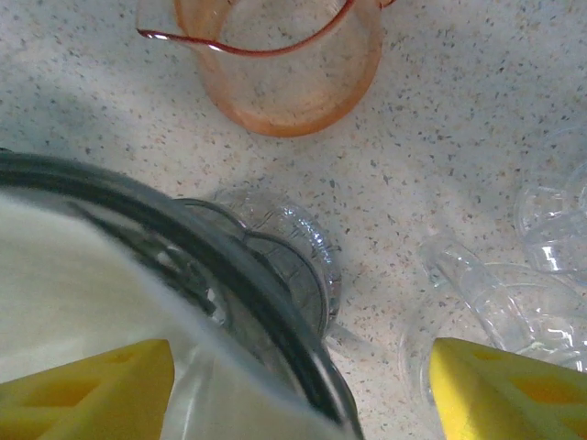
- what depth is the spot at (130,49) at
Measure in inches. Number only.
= 8.7
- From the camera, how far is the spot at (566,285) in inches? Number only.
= 8.1
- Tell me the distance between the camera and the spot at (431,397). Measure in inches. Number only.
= 8.5
